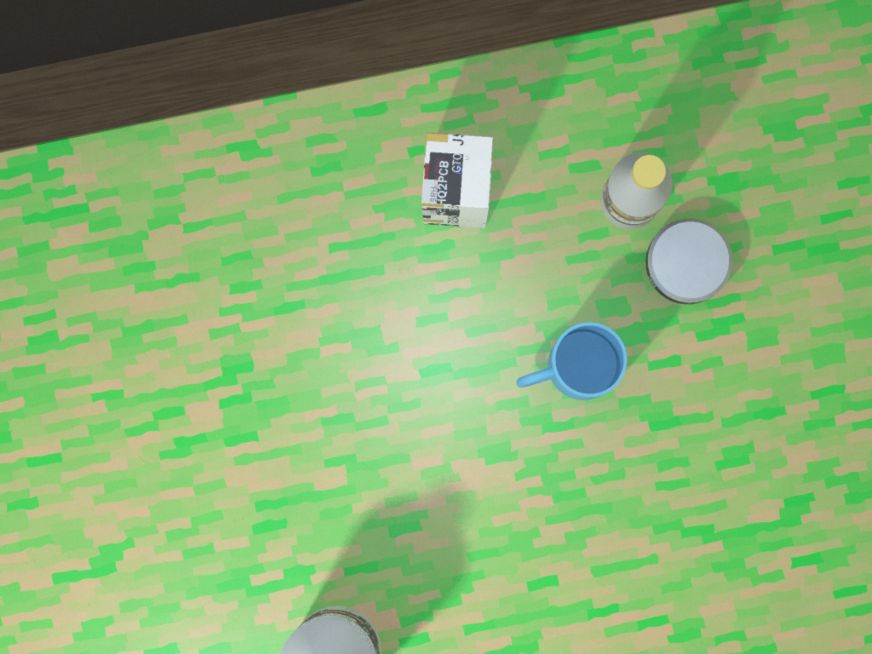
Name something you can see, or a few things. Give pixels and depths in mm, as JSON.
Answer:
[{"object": "can", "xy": [689, 261], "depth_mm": 2386}, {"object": "bottle", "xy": [635, 191], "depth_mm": 2241}]

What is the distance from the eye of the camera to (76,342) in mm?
2419

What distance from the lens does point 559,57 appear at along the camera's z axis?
7.988ft

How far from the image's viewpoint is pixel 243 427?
2413 millimetres

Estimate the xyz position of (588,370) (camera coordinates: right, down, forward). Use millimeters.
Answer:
(154, 43, 2411)

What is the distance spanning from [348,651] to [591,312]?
47.8cm

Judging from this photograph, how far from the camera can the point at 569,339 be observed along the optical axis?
2413 mm

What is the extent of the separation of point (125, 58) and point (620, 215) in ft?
4.014

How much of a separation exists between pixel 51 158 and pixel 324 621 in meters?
0.587

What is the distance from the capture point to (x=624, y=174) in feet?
7.402

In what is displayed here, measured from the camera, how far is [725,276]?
7.826 feet

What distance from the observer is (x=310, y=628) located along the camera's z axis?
2.160 m

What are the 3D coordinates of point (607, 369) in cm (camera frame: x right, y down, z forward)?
(17.3, 4.3, 241.1)

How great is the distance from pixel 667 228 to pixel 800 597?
0.394 meters

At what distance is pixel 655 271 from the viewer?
2.386m
